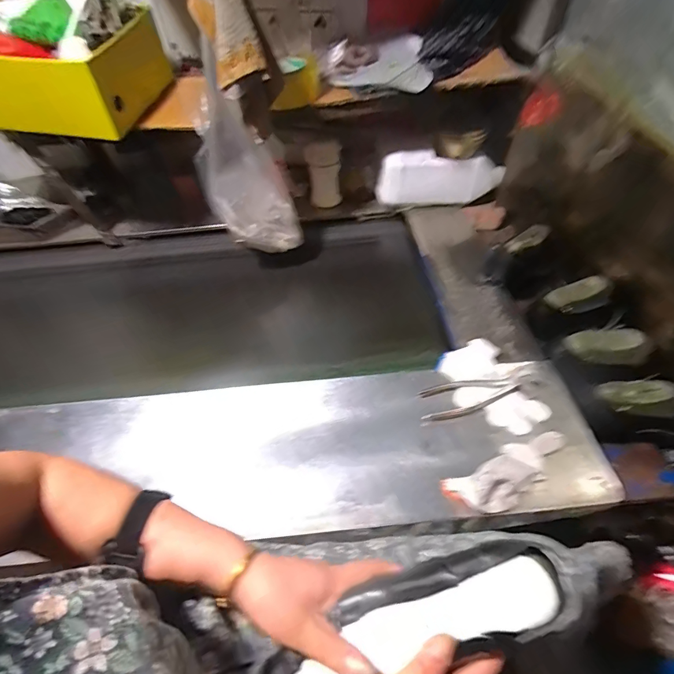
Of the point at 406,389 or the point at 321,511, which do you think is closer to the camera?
the point at 321,511

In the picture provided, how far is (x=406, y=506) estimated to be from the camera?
1.644ft

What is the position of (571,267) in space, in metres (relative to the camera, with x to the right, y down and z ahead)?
(0.539, -0.158, 0.905)

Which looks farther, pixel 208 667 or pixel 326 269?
pixel 326 269

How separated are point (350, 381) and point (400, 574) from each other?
11.47 inches

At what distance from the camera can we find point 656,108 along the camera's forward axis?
1.692 ft

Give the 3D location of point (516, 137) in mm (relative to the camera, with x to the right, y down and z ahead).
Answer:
(384, -427, 844)

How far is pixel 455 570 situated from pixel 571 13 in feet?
2.783

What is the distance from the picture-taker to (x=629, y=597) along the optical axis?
2.509 feet

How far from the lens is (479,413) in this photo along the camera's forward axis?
58.0 cm

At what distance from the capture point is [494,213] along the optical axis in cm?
97.9

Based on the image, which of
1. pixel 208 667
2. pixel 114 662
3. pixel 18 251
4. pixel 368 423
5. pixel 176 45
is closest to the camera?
pixel 114 662

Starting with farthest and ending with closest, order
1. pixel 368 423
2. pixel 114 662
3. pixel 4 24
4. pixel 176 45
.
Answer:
pixel 176 45 > pixel 4 24 > pixel 368 423 > pixel 114 662

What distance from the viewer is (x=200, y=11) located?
1.724 ft

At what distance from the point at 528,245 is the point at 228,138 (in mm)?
584

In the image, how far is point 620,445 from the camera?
61.3 cm

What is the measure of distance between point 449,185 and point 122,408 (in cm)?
81.8

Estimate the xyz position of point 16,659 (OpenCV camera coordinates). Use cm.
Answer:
(-14.0, 14.0, 17.2)

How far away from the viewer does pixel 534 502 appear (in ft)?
1.622

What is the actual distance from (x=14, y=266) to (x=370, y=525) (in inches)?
39.04

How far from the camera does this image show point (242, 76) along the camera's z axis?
585mm

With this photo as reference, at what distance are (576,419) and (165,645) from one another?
55.9 cm

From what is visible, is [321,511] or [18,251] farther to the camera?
[18,251]
